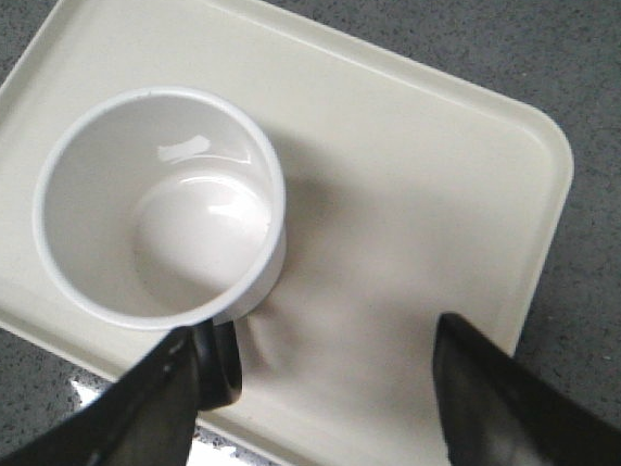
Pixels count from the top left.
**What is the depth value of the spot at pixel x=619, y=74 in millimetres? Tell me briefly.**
About 313 mm.

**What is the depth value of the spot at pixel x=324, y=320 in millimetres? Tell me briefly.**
About 277 mm.

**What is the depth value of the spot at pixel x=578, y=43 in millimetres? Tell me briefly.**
About 317 mm.

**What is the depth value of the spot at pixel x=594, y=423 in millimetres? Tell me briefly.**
About 74 mm.

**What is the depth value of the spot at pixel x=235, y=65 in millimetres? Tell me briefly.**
About 310 mm.

